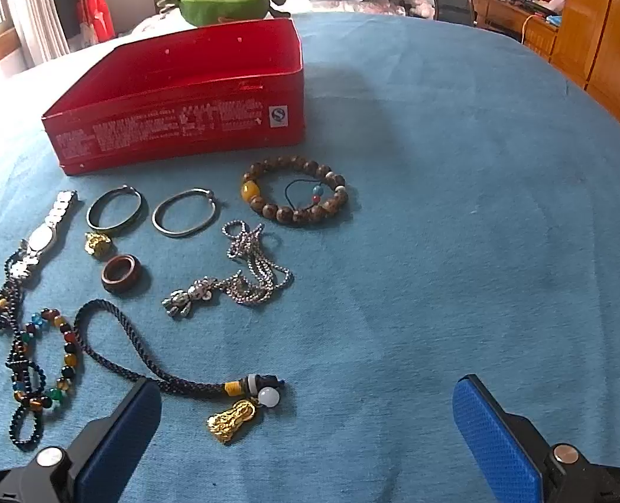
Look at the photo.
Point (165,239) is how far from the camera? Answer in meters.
0.240 meters
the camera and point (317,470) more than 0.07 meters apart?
yes
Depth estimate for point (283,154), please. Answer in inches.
11.9 inches
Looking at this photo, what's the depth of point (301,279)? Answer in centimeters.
21.8 centimeters
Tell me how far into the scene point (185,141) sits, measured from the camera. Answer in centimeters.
29.4 centimeters
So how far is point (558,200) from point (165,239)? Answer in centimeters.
33.1 centimeters
